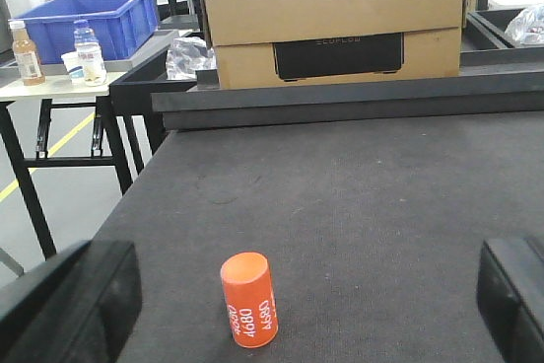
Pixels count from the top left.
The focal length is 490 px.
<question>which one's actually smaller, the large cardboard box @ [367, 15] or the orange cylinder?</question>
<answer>orange cylinder</answer>
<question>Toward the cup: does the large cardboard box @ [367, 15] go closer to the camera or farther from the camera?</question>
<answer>farther</answer>
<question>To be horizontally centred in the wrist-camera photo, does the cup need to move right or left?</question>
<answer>right</answer>
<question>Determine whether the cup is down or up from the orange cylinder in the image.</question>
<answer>up</answer>
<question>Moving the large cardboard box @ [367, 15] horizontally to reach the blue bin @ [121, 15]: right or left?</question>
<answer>left</answer>
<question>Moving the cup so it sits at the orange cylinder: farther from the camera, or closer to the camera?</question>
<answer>closer</answer>
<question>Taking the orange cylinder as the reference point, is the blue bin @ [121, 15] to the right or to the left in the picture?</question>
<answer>left</answer>
